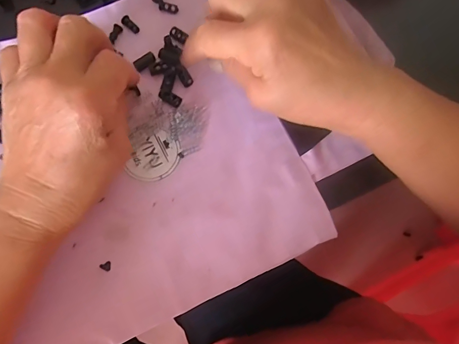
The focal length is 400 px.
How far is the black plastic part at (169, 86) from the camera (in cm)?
32.3
